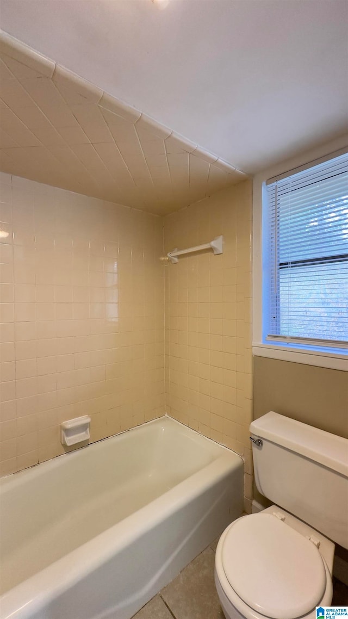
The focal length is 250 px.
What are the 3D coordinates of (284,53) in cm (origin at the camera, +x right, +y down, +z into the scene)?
(34, -78, 76)

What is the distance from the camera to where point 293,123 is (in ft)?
3.52

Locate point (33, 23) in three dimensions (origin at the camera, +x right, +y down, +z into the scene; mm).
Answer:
(-372, -760, 665)

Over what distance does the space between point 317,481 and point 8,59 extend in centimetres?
189

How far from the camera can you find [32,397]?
153 cm

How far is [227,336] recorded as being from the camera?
5.52ft

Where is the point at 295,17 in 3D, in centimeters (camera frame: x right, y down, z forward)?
(32, -78, 67)

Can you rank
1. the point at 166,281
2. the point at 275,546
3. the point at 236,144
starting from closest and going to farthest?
1. the point at 275,546
2. the point at 236,144
3. the point at 166,281

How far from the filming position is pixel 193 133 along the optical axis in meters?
1.12

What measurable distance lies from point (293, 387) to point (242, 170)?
1.26 metres

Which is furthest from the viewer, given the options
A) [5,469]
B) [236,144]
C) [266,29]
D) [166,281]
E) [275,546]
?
[166,281]

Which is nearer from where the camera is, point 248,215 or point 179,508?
point 179,508

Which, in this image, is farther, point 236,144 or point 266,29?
point 236,144

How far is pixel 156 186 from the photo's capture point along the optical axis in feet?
5.29

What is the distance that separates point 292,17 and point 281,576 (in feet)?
5.71

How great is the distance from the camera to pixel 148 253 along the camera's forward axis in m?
2.08

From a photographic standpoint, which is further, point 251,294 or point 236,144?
point 251,294

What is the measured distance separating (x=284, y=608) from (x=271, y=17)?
5.70 feet

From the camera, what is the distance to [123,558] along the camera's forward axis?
1041 mm

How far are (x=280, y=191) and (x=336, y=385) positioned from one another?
3.54 feet

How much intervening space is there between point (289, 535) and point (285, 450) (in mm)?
313

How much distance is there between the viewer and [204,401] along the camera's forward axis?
6.10 ft

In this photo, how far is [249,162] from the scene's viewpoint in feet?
4.49
